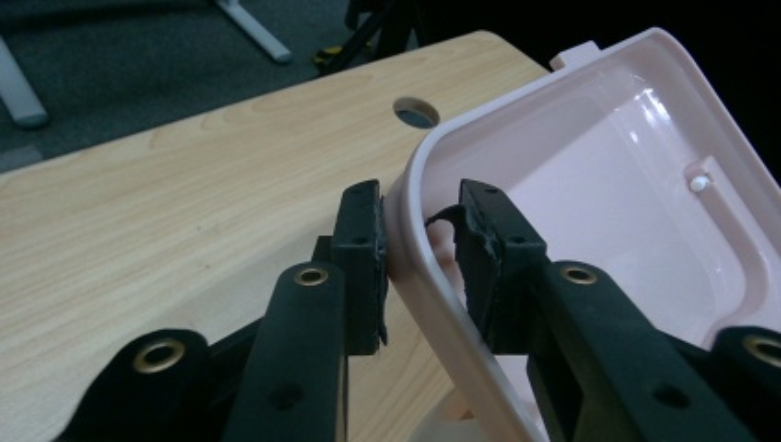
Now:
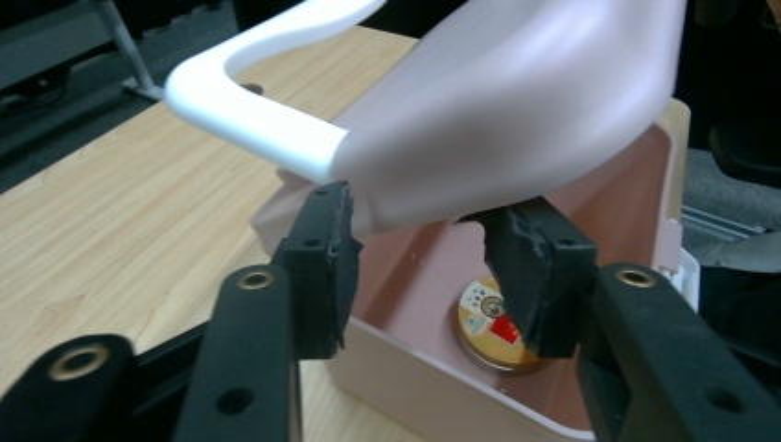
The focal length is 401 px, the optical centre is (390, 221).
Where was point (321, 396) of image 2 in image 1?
out of view
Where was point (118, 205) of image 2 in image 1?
[246, 231]
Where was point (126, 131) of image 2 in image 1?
[267, 110]
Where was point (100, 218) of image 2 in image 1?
[219, 244]
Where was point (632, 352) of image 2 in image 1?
on the gripper
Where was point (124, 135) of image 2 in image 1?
[264, 115]
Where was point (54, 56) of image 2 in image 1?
out of view
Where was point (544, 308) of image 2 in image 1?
on the gripper
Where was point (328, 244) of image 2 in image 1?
on the gripper
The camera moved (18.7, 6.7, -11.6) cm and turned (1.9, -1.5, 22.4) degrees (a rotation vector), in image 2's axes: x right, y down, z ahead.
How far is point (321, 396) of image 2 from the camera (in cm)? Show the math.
In image 1: out of view, so can't triangulate
Depth ≈ 26.9 cm
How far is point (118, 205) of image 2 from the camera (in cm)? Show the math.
In image 1: (246, 231)
Lens distortion: small
With the camera's turn undone = (246, 231) rotated by (-1.9, 1.5, -22.4) degrees = (274, 296)
Parallax in x = 274 − 118 = 156 px
Pixels from centre = 274 − 390 = -116 px
Depth = (focal length × move right − pixels from centre × move ahead) ÷ parallax = (401 × 18.7 − (-116) × (-11.6)) ÷ 156 = (7498.7 − 1345.6) ÷ 156 = 6153.1 ÷ 156 = 39.4 cm
